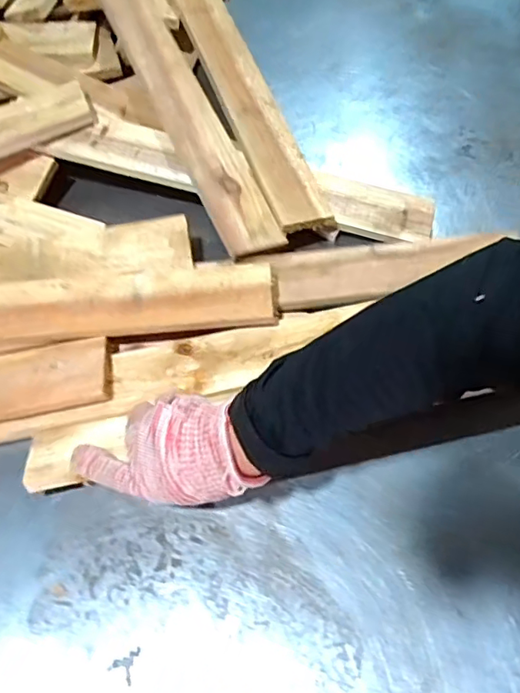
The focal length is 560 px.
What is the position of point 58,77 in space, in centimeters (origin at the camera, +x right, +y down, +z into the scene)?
(-24.7, -33.1, 68.7)

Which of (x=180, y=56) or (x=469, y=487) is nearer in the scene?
(x=469, y=487)

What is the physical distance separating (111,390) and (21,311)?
4.40 inches

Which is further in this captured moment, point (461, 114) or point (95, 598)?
point (461, 114)

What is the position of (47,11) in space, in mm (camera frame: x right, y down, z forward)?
(-282, -445, 740)

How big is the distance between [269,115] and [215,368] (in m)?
0.31

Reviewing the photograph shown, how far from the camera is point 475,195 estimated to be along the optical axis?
64.7 cm

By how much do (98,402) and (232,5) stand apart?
0.69m

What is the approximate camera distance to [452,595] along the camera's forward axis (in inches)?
17.81

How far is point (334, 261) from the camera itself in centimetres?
56.6

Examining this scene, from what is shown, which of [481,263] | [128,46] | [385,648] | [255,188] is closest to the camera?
[481,263]

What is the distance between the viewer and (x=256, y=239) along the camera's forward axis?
57.0cm

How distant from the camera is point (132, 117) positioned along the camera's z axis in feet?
2.17

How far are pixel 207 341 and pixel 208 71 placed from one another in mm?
355

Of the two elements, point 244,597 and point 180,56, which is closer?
point 244,597

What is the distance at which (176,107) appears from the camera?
629mm

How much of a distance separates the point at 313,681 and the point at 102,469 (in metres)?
0.23

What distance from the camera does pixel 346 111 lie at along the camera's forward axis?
734mm

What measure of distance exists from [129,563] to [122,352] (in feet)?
0.61

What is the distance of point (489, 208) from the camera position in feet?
2.09

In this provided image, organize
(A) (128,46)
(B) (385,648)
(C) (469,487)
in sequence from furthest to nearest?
(A) (128,46) > (C) (469,487) > (B) (385,648)

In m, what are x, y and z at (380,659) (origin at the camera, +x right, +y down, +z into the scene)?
(0.092, 0.239, 0.434)

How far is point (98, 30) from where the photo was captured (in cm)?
72.7
